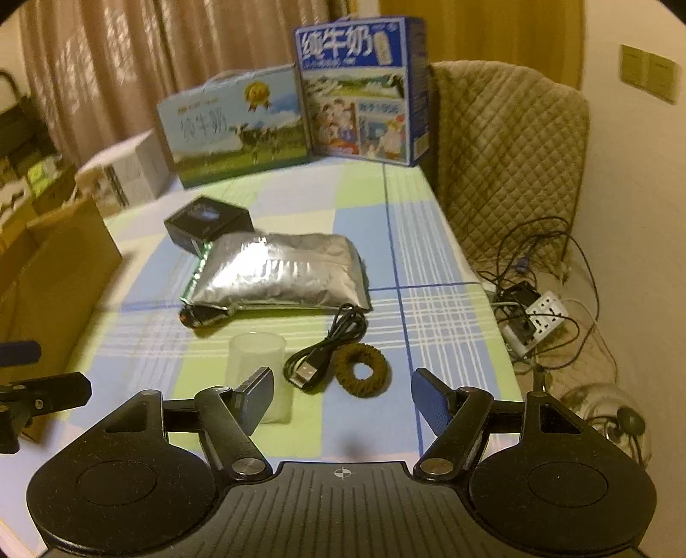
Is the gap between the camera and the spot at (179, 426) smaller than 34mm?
no

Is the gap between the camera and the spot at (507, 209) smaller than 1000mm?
yes

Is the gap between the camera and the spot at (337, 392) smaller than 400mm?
yes

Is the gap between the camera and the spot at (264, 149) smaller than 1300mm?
yes

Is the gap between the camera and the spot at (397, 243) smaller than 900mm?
yes

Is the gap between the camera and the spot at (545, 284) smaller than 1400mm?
yes

